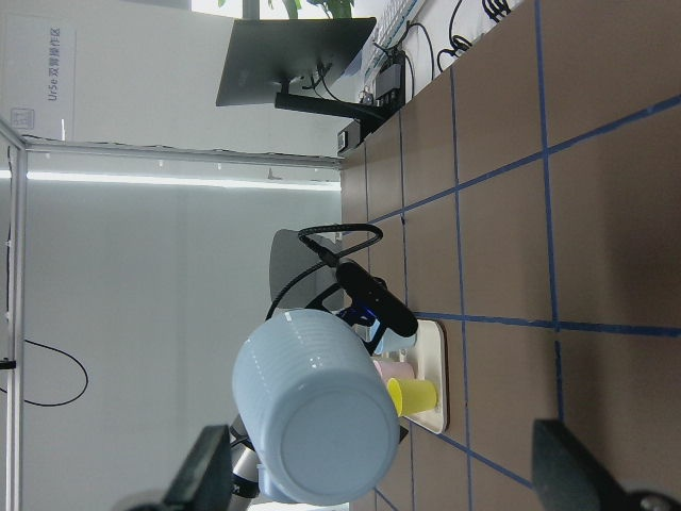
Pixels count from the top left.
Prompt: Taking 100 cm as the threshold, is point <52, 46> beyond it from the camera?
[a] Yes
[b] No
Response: a

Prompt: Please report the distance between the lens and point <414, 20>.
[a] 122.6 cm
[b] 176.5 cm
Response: a

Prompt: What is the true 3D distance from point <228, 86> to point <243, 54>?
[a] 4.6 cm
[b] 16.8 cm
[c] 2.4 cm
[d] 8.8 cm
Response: b

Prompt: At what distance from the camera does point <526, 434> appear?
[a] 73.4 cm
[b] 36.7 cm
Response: a

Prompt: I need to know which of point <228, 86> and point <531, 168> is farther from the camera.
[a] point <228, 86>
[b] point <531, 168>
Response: a

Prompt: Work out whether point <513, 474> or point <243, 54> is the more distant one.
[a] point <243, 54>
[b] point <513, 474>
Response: a

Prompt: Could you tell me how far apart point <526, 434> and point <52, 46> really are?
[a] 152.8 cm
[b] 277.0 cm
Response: b

